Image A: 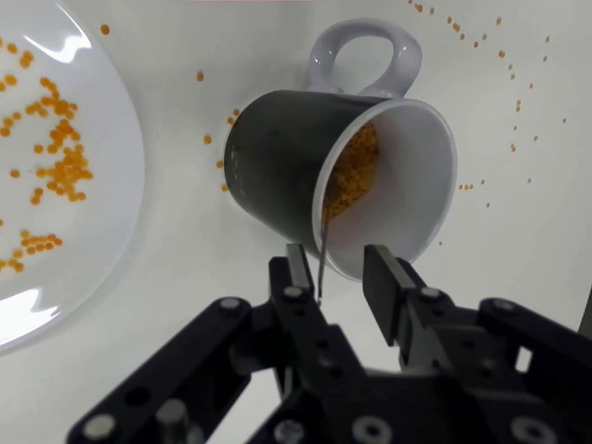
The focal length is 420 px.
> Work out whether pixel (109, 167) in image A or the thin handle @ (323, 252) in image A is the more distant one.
pixel (109, 167) in image A
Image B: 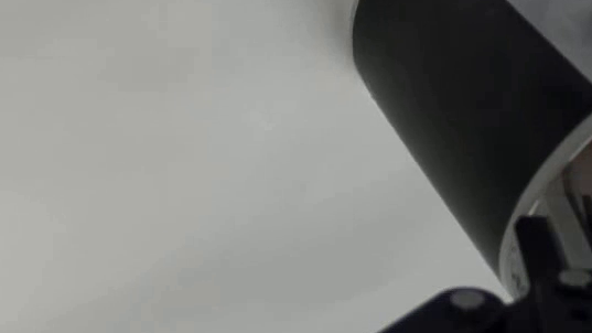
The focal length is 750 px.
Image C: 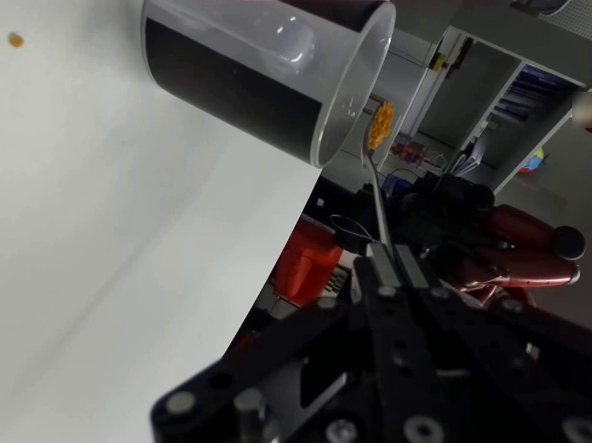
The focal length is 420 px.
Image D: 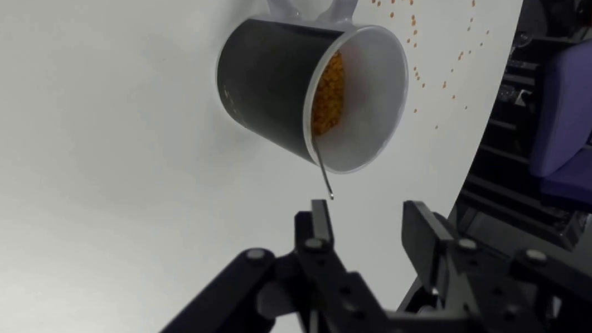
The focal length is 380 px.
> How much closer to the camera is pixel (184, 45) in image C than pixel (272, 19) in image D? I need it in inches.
2.3 inches
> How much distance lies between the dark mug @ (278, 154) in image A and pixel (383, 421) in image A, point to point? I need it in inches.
roughly 5.9 inches
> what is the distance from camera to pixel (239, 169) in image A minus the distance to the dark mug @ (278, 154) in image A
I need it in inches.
roughly 1.3 inches
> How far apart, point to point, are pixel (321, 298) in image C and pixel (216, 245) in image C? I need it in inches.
roughly 13.4 inches
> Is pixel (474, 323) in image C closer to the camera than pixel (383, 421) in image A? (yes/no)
no
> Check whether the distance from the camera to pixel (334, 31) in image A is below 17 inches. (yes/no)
yes
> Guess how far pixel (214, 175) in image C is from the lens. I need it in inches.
roughly 14.2 inches
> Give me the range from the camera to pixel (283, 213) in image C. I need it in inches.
roughly 26.7 inches
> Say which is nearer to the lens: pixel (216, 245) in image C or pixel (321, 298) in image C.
pixel (321, 298) in image C
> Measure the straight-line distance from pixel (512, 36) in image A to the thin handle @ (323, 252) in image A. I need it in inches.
roughly 11.9 inches
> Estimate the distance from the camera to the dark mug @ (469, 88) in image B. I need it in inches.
roughly 7.5 inches
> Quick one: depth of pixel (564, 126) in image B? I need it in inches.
roughly 6.4 inches
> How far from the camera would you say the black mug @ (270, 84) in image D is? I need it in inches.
roughly 8.8 inches
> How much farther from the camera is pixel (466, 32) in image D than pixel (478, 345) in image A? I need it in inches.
14.3 inches
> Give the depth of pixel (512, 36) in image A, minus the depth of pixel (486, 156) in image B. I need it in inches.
7.4 inches
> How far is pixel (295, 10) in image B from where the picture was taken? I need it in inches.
roughly 9.1 inches
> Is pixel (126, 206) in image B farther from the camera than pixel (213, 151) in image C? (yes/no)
no
